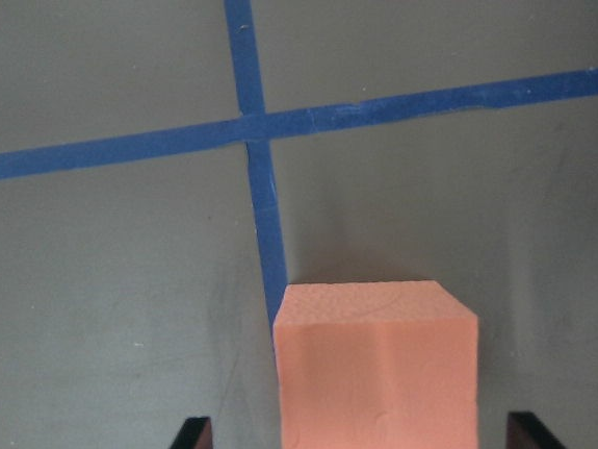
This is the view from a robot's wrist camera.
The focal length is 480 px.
The orange block: lateral and vertical shift needed to align the TCP? Tell me briefly.
Answer: You'd go 0.4 cm right and 3.0 cm up.
What's the distance to the orange block from the camera position? Tell me briefly.
Answer: Maybe 13.6 cm.
